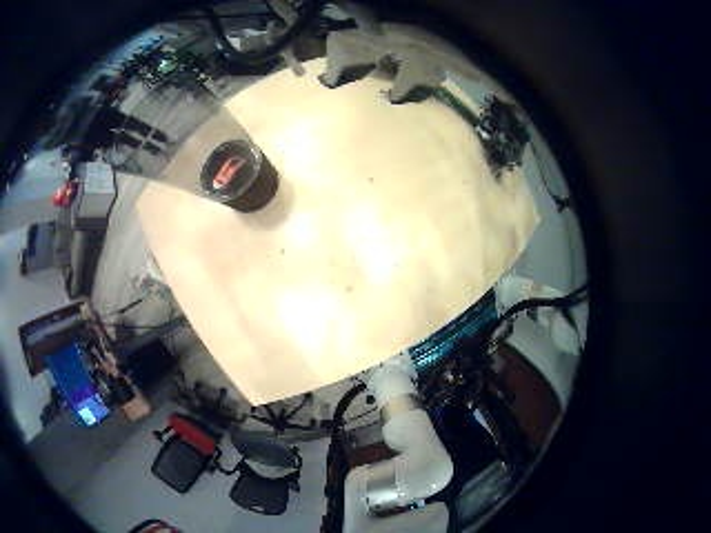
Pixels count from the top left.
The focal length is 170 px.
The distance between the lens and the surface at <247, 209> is 11.4 in.
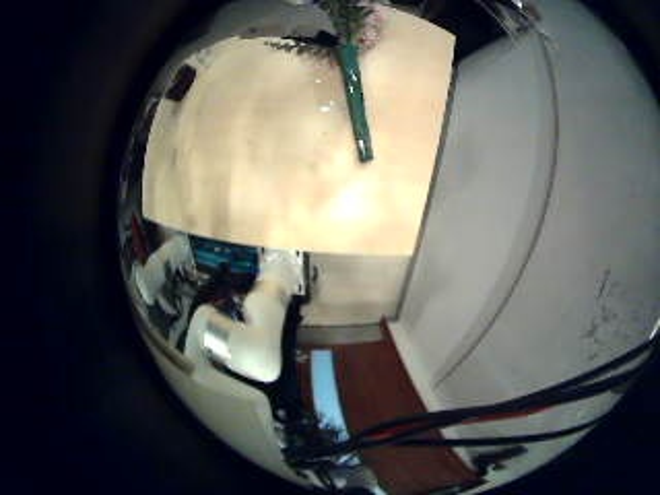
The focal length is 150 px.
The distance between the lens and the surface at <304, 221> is 13.1 in.
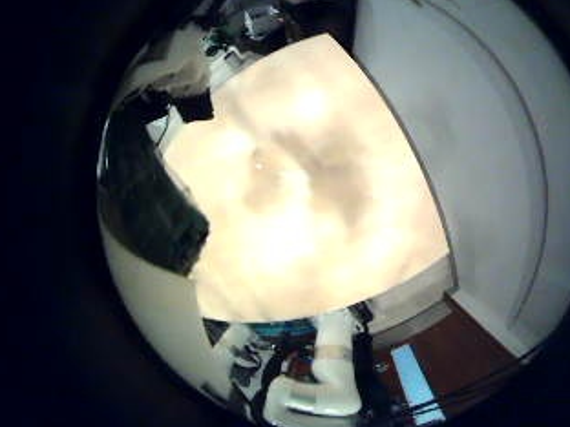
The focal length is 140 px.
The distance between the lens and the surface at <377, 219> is 9.4 in.
